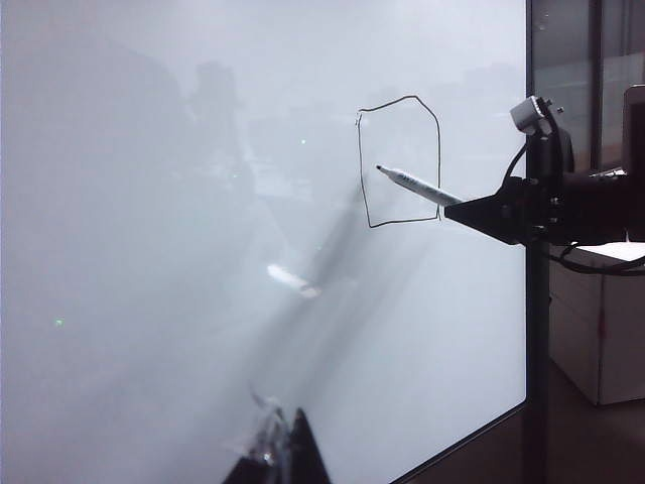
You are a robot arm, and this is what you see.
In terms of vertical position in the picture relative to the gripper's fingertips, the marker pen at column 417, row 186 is further up.
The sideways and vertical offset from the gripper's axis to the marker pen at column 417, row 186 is 9.8 centimeters right and 10.4 centimeters down.
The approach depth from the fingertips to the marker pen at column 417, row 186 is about 39.5 centimeters.
